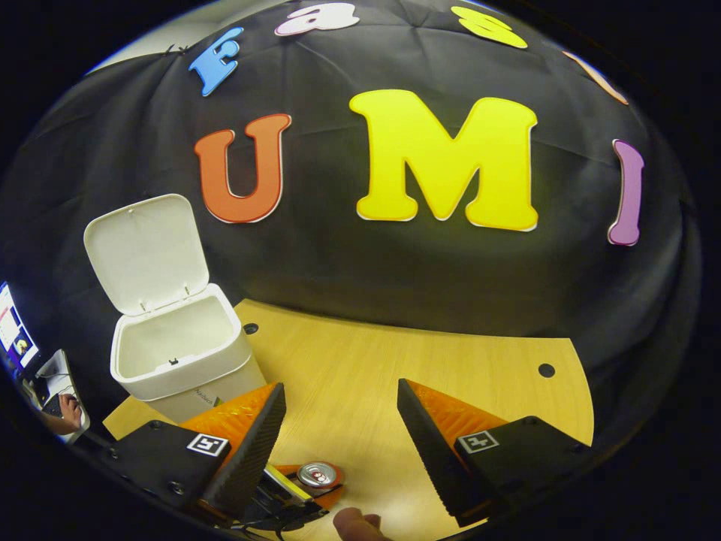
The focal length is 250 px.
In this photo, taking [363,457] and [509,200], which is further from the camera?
[509,200]

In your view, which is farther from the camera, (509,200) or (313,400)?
(313,400)

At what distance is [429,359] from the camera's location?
537 mm

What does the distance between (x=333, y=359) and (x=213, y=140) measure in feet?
2.505

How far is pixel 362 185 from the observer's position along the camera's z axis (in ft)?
1.499

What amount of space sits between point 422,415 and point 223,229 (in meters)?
0.712

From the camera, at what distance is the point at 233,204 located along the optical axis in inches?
22.66

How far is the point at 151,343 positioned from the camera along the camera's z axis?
0.311m

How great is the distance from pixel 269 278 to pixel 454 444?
66.0 cm

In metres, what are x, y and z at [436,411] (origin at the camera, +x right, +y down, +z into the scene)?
(0.041, 0.081, 0.100)

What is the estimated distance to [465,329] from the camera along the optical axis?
57.6 cm

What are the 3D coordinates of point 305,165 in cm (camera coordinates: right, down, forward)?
(-11.5, -26.0, 47.3)

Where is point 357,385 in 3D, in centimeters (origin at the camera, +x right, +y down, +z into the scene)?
(-0.2, 28.1, 47.3)

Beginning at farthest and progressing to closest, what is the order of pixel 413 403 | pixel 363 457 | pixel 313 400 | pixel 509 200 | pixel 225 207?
pixel 225 207, pixel 313 400, pixel 509 200, pixel 363 457, pixel 413 403

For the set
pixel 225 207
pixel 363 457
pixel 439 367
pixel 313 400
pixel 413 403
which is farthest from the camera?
pixel 225 207

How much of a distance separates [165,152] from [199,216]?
1.130 ft

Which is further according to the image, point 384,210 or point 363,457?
point 384,210

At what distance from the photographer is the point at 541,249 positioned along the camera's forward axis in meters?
0.399

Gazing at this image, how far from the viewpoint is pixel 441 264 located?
49.2 centimetres

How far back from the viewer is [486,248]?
0.441 meters

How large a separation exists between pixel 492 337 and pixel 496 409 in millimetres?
260

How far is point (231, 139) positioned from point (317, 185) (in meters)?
0.322

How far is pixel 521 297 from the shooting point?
0.476 m
